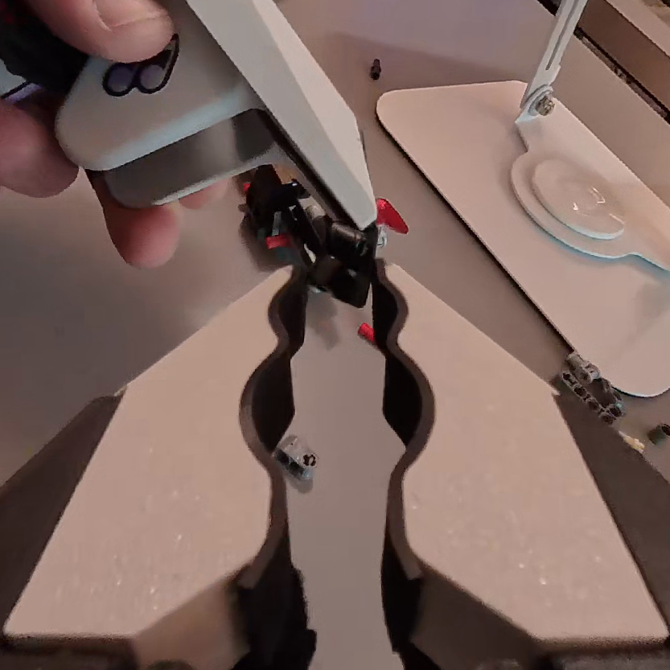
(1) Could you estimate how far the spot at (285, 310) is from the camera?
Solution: Roughly 0.118 metres.
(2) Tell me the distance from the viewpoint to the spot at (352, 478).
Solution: Roughly 0.229 metres.
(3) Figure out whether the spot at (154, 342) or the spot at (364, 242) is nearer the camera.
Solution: The spot at (364, 242).
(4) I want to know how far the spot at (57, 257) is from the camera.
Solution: Roughly 0.242 metres.
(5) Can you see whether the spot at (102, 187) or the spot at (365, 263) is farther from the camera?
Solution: The spot at (102, 187).
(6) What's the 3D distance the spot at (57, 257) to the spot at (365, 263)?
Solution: Roughly 0.145 metres.
